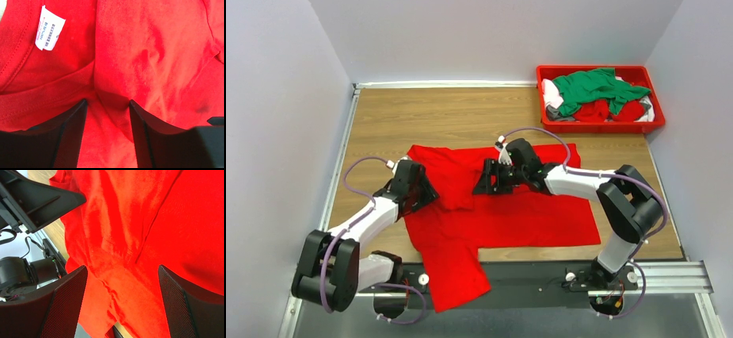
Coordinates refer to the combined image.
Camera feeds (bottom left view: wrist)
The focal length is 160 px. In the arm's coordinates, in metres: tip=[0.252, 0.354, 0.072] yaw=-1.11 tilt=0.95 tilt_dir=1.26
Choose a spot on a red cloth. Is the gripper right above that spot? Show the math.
Red cloth: at (191, 231)
Where the gripper would land: (155, 255)
Gap right in the image ≈ 0.040 m
Gap up in the image ≈ 0.033 m
Image right, in the arm's axes = (cos(yaw), sin(yaw)) = (cos(-1.11), sin(-1.11)) = (0.445, -0.896)
Image up, in the arm's axes = (-sin(yaw), cos(yaw)) = (0.896, 0.445)
Move = gap right × image right + gap up × image up = 0.040 × (0.445, -0.896) + 0.033 × (0.896, 0.445) = (0.047, -0.021) m
New position = tip + move = (0.252, 0.354) + (0.047, -0.021) = (0.299, 0.333) m
Distance to move = √(0.047² + (-0.021)²) = 0.051 m
Lined up (within 0.02 m)? 0.051 ≥ 0.02, so no
